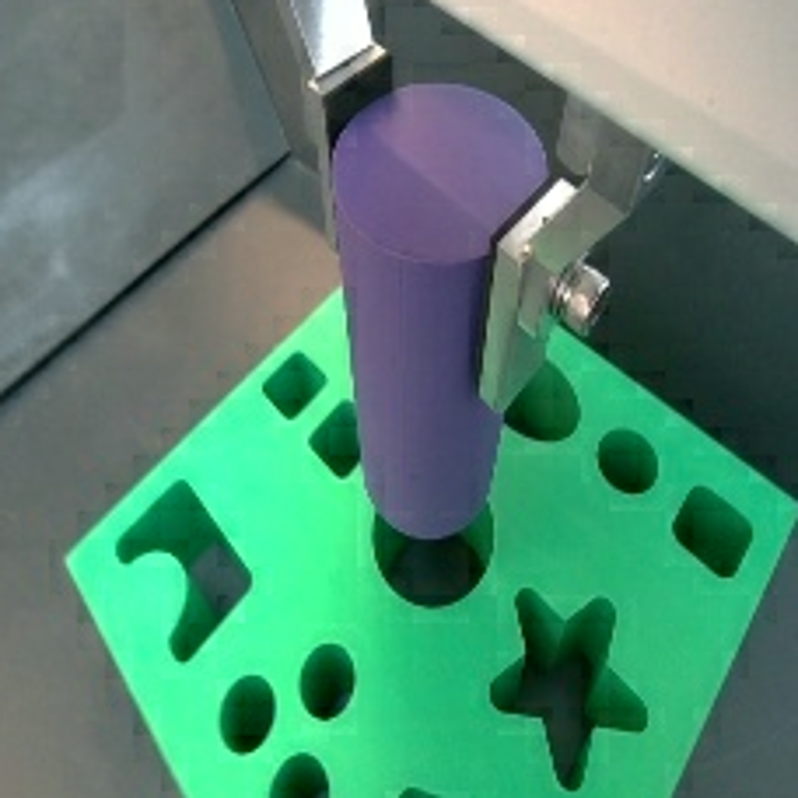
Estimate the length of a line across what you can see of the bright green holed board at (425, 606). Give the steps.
True size: about 24.5 cm
Edges: (147, 479), (698, 731)
Size in the image = sqrt((698 - 147)^2 + (731 - 479)^2) = 606 px
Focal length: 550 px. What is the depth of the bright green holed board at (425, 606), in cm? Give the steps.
Distance = focal length * true size / size in the image = 550 * 24.5 / 606 = 22.2 cm
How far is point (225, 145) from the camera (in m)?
0.438
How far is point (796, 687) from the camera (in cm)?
24.2
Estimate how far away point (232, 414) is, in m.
0.276
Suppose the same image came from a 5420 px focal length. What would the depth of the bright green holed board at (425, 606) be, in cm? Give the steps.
Distance = focal length * true size / size in the image = 5420 * 24.5 / 606 = 219.1 cm
